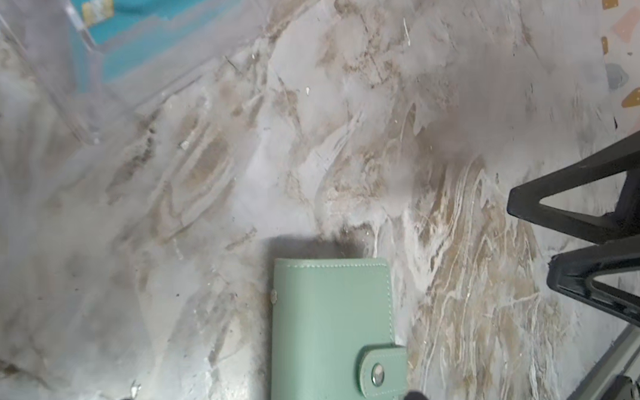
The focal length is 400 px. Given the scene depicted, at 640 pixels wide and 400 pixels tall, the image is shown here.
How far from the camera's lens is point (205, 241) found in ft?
0.548

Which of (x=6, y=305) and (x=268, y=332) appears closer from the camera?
(x=6, y=305)

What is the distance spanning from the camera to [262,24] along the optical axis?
0.641 ft

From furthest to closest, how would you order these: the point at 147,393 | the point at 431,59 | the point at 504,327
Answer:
1. the point at 504,327
2. the point at 431,59
3. the point at 147,393

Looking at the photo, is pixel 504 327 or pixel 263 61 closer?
pixel 263 61

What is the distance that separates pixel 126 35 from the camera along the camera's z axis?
13.2 cm

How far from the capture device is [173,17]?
0.158 meters

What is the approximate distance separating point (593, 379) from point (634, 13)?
0.511 m

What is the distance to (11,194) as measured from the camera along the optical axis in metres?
0.119

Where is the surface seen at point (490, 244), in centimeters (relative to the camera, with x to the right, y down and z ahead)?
(13.1, 3.3, 34.0)

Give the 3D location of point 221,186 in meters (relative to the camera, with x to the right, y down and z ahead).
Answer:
(-0.045, -0.005, 0.174)

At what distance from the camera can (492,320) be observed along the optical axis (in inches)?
13.02

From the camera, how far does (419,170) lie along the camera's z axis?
0.923 ft

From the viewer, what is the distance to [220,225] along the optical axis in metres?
0.172

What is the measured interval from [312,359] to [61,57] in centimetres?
14.7

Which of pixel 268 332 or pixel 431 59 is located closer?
pixel 268 332

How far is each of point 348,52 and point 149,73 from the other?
12.8 cm

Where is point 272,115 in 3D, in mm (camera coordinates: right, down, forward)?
(-25, -38, 197)

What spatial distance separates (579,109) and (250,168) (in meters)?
0.492

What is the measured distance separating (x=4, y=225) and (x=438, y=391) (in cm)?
25.8

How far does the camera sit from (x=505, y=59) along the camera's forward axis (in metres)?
0.394

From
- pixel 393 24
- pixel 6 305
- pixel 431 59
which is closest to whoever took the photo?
pixel 6 305

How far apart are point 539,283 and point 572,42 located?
0.308 m
